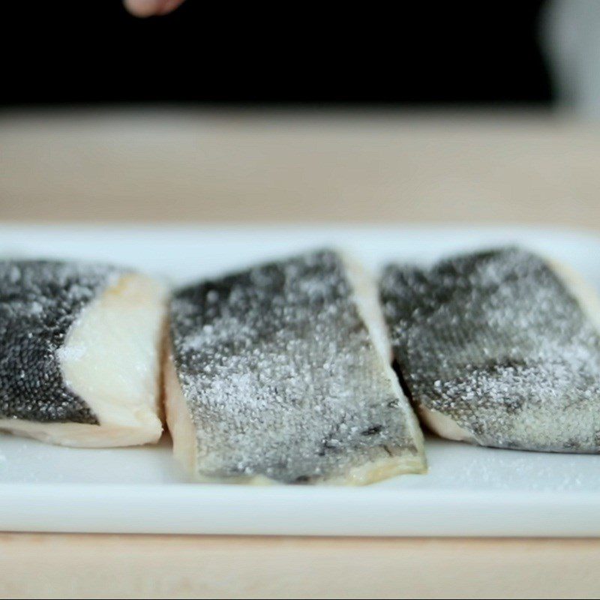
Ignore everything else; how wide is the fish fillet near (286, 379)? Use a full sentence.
The width of the fish fillet near (286, 379) is 7.0 cm.
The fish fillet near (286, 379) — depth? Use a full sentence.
In camera coordinates, the fish fillet near (286, 379) has a depth of 33.6 cm.
